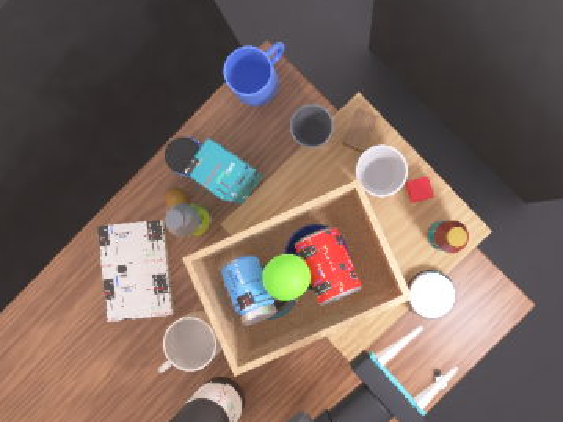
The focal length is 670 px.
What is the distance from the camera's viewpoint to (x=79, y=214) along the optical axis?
189.3cm

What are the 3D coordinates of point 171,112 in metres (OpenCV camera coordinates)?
(-0.296, -0.266, 1.831)

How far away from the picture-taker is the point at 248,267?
3.521ft

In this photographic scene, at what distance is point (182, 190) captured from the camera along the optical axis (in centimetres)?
119.3

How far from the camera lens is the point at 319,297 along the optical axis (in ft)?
3.45

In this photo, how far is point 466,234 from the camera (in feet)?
3.29

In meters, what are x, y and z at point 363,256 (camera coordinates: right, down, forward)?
(0.146, 0.081, 1.180)

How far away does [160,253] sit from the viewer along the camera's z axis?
120.6 cm

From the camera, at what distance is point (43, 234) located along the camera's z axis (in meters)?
1.80

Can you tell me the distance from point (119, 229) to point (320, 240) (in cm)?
39.0

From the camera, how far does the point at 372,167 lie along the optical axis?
3.875 feet

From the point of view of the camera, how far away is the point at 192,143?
3.678 feet

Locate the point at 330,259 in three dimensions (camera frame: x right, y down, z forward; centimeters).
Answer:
(7.6, 7.6, 104.0)
